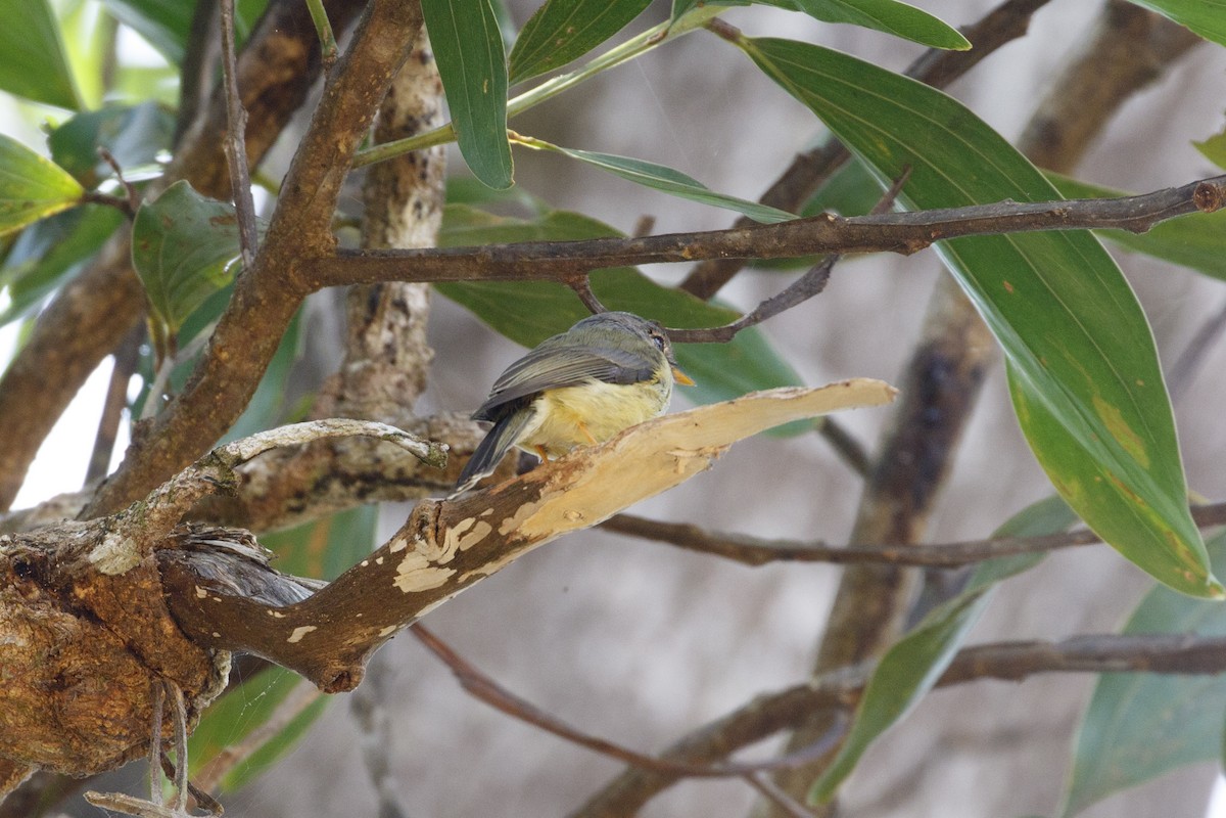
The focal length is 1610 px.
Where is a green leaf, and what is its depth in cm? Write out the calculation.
Pixel: (1030, 305)
Endpoints: (780, 39), (1221, 589)
Span in pixels = √((1221 - 780)² + (589 - 39)²) = 705 px
Real span ≈ 22.5 cm
Depth = focal length · real span / span in pixels = 1610 · 22.5 / 705 = 51.4 cm
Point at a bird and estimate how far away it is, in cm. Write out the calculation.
Pixel: (576, 391)
Endpoints: (452, 493), (667, 342)
Span in pixels = √((667 - 452)² + (493 - 342)²) = 263 px
Real span ≈ 8.5 cm
Depth = focal length · real span / span in pixels = 1610 · 8.5 / 263 = 52.0 cm
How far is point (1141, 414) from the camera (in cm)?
51.2
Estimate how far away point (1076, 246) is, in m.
0.507
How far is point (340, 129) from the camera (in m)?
0.463
